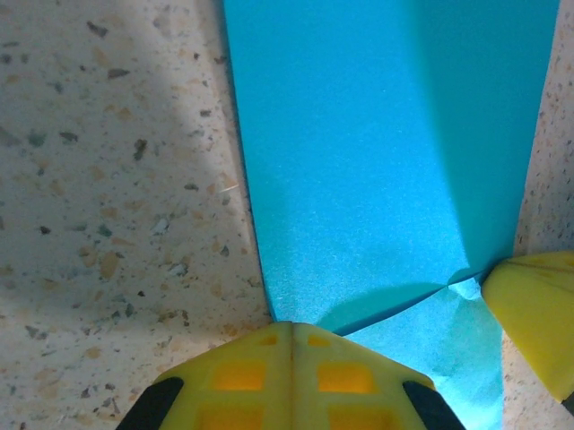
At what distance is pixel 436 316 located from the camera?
0.403 ft

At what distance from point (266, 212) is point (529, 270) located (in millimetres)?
95

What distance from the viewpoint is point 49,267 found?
67 millimetres

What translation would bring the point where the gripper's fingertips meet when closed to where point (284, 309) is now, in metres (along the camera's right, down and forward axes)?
(-0.002, -0.009, 0.000)

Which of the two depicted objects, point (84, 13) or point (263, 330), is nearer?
point (84, 13)

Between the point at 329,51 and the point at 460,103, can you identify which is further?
the point at 460,103

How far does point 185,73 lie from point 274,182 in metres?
0.03

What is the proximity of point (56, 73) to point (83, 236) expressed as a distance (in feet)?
0.10

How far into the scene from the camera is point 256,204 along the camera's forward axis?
8.3 centimetres

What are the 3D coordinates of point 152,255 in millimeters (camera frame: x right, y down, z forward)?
(-29, 9, 75)

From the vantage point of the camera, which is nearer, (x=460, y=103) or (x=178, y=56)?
(x=178, y=56)

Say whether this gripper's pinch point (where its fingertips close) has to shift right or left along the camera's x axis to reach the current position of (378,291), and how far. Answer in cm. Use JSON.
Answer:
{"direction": "right", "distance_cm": 2.7}

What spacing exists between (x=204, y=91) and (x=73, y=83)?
0.02m

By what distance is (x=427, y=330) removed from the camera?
0.12m

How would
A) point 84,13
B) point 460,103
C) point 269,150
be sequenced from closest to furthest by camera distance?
point 84,13, point 269,150, point 460,103

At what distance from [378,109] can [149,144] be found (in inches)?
2.28

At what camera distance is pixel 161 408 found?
5.6cm

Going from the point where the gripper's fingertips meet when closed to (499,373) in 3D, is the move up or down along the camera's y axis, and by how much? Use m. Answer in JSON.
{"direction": "down", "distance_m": 0.035}

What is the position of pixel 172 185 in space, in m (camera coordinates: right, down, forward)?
(-0.024, -0.006, 0.074)

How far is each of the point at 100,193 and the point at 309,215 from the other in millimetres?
48

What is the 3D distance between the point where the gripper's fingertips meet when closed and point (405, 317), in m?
0.04

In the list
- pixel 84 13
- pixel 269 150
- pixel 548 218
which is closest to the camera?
pixel 84 13

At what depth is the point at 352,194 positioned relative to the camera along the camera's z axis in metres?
0.10

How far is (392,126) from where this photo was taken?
0.10 meters

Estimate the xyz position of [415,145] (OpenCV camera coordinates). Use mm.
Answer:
(37, -20, 100)

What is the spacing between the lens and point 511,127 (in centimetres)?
11.7

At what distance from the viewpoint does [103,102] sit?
0.07 meters
